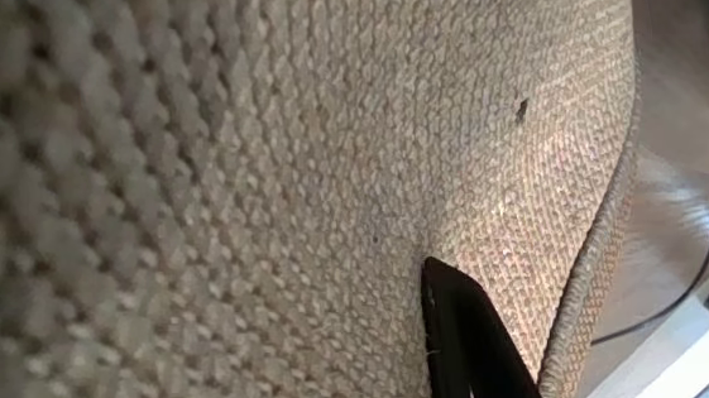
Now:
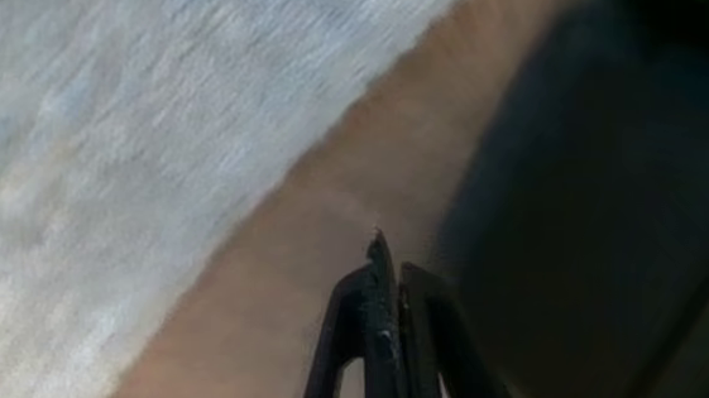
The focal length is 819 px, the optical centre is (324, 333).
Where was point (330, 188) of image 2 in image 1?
out of view
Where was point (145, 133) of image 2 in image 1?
out of view
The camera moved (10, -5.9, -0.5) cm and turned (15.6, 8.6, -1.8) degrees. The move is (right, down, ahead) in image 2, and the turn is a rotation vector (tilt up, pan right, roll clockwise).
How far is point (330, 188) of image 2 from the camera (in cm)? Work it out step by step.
Match in image 1: out of view, so can't triangulate
Depth ≈ 39.1 cm
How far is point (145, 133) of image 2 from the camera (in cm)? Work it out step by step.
Match in image 1: out of view, so can't triangulate
Depth ≈ 29.3 cm
